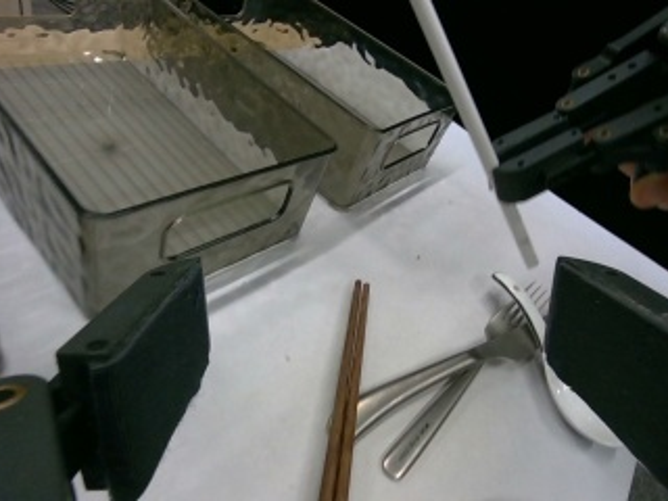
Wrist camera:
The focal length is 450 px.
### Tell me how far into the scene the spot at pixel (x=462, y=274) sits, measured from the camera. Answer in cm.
35.9 cm.

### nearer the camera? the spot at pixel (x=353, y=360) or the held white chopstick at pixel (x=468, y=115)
The held white chopstick at pixel (x=468, y=115).

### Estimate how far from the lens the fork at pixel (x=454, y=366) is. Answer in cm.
28.1 cm.

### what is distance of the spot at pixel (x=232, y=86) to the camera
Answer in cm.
32.3 cm.

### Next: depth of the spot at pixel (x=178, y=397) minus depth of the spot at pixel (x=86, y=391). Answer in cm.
2.1 cm.

